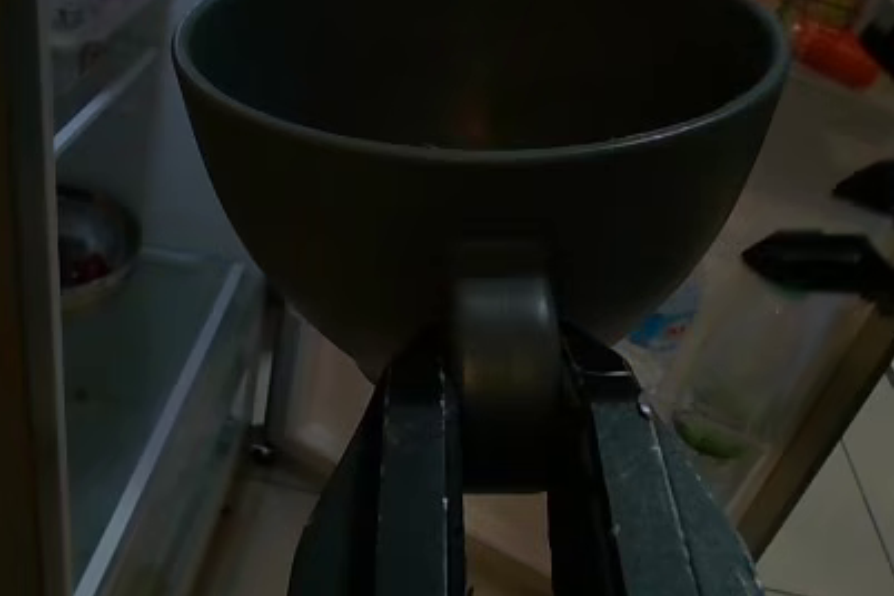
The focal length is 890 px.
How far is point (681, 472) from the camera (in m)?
0.077
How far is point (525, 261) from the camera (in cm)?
10.4
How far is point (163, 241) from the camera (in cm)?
84.7
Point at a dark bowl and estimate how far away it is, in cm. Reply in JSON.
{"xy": [399, 107], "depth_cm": 19.2}
